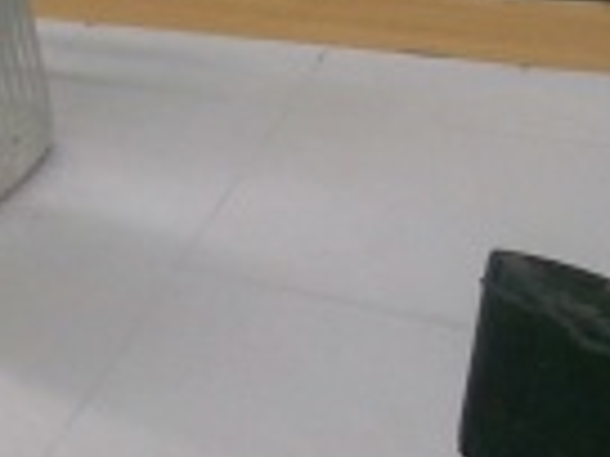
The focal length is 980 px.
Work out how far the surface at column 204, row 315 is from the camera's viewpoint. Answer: 30.6 cm
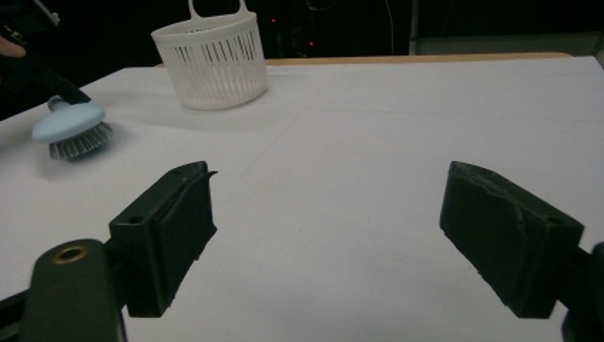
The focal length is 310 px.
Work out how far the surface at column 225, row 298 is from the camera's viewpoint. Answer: 16.8 cm
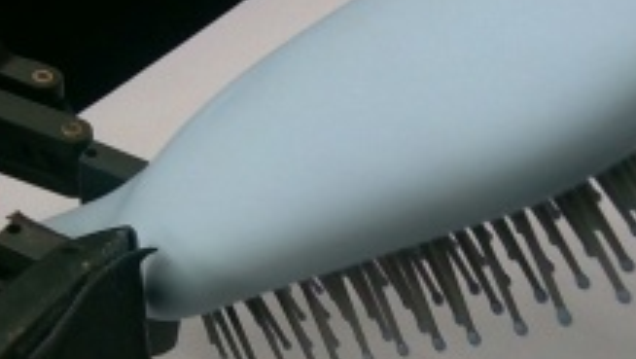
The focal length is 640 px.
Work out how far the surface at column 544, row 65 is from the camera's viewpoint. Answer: 8.0 cm
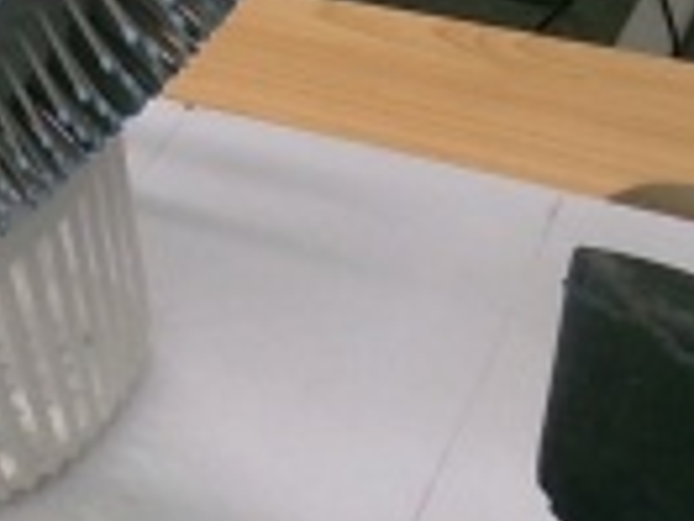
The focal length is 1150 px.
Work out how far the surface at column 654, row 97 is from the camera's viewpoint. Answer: 40.3 cm
